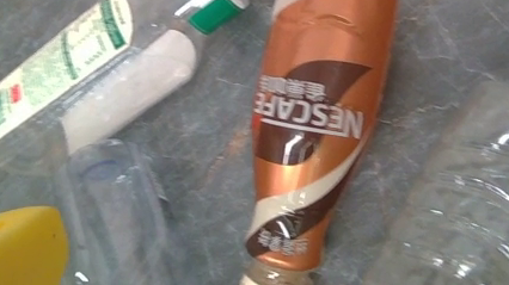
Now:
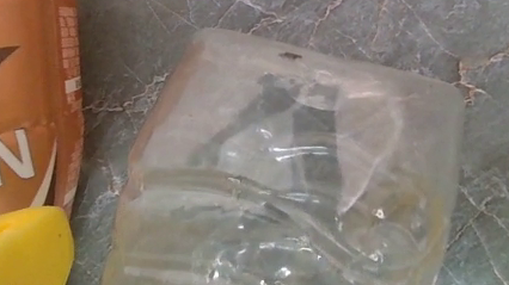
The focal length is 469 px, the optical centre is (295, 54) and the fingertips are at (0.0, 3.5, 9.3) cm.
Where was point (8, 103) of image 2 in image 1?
[360, 96]
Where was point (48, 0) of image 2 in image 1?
[386, 48]
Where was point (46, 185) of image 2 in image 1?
[358, 147]
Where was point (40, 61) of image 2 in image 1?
[376, 79]
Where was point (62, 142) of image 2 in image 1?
[370, 127]
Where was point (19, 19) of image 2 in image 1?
[375, 55]
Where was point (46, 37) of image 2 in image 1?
[381, 67]
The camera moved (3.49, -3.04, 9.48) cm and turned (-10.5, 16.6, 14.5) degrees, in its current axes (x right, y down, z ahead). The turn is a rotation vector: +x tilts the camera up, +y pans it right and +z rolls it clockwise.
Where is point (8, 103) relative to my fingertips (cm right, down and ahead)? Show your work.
Match in image 1: (360, 96)
Lens distortion: small
Corrected for the turn = (360, 96) rotated by (10.5, -16.6, -14.5) degrees = (222, 10)
Shift in x = 222 − 8 = 214 px
Pixels from centre = 222 − 295 = -73 px
Depth = (focal length × move right − pixels from centre × move ahead) / shift = (469 × 3.49 − (-73) × 9.48) / 214 = (1636.81 − (-692.04)) / 214 = 2328.85 / 214 = 10.9 cm
Right of the camera = (x − centre x) × depth / focal length = (8 − 295) × 10.9 / 469 = -6.7 cm
Down from the camera = (y − centre y) × depth / focal length = (103 − 54) × 10.9 / 469 = 1.1 cm
Offset = (right, down, depth) − fingertips = (-6.7, 1.1, 10.9) − (0.0, 3.5, 9.3) = (-6.7, -2.4, 1.6) cm
Is that point where the fingertips would close? no
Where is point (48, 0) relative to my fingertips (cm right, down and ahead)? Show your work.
Match in image 1: (386, 48)
Lens distortion: small
Corrected for the turn = (386, 48) rotated by (10.5, -16.6, -14.5) degrees = (235, -44)
Shift in x = 235 − 48 = 187 px
Pixels from centre = 235 − 295 = -60 px
Depth = (focal length × move right − pixels from centre × move ahead) / shift = (469 × 3.49 − (-60) × 9.48) / 187 = (1636.81 − (-568.8)) / 187 = 2205.61 / 187 = 11.8 cm
Right of the camera = (x − centre x) × depth / focal length = (48 − 295) × 11.8 / 469 = -6.2 cm
Down from the camera = (y − centre y) × depth / focal length = (0 − 54) × 11.8 / 469 = -1.4 cm
Offset = (right, down, depth) − fingertips = (-6.2, -1.4, 11.8) − (0.0, 3.5, 9.3) = (-6.2, -4.9, 2.5) cm
Is that point where the fingertips would close? no
